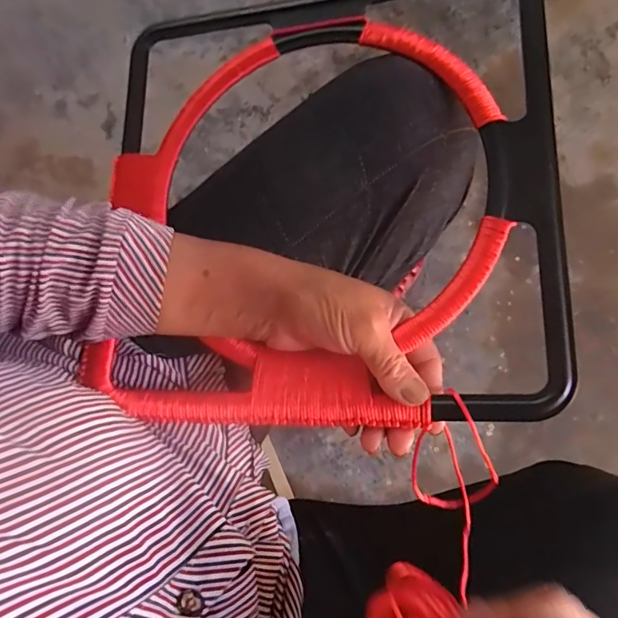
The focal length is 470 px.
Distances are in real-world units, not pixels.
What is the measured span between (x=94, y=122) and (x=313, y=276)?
0.782 m

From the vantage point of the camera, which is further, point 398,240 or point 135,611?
point 398,240

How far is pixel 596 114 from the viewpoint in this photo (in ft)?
2.639

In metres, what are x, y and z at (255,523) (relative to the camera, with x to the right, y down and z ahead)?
(-0.035, 0.142, 0.307)

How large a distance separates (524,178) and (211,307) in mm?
225

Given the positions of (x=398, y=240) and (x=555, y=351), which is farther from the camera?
(x=398, y=240)

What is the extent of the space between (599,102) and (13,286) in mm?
924

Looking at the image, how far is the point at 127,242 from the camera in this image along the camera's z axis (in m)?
0.298

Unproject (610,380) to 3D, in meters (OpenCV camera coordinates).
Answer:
(0.469, 0.111, 0.706)

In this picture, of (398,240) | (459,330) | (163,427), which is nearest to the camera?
(163,427)

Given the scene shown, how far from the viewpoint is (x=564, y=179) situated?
77.1 cm

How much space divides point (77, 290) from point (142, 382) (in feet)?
0.276

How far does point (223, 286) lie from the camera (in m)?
0.300

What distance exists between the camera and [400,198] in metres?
0.343

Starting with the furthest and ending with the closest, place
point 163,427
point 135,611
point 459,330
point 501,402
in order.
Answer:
point 459,330
point 163,427
point 501,402
point 135,611

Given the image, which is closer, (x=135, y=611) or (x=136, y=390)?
(x=135, y=611)

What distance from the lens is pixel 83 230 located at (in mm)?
293

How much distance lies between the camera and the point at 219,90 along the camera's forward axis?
383 millimetres

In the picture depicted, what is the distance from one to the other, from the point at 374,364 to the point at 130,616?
17.7 centimetres

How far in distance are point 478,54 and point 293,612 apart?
0.906m

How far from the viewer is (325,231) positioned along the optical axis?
343 mm

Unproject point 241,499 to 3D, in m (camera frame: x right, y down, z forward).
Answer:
(-0.044, 0.126, 0.308)

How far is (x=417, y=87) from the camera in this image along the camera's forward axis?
33.9 centimetres
